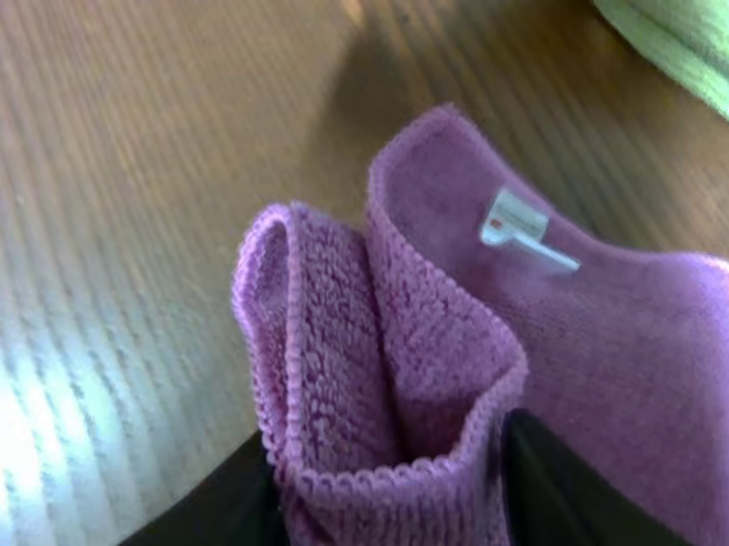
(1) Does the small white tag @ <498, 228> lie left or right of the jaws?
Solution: right
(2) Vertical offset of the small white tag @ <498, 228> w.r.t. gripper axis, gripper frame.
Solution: up: 0.8 in
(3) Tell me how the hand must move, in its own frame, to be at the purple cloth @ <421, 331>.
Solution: right: 0.2 in; up: 0.7 in; forward: 0.7 in
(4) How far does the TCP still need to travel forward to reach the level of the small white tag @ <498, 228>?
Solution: 2.9 in
